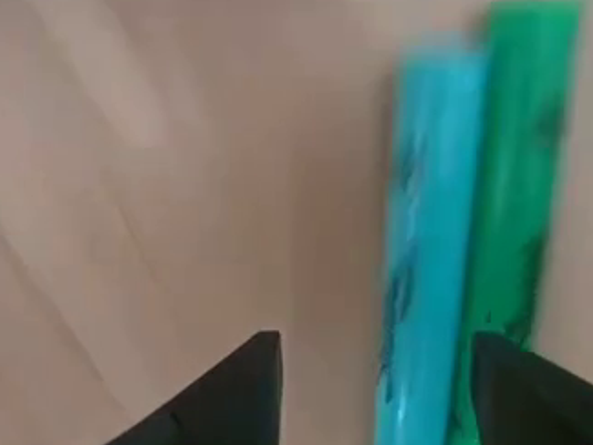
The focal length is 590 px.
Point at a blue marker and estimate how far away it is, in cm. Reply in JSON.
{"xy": [444, 70], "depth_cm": 11.9}
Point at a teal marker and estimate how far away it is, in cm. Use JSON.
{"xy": [531, 26], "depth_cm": 11.6}
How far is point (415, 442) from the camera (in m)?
0.135
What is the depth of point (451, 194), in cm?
12.3
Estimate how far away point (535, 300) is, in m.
0.130
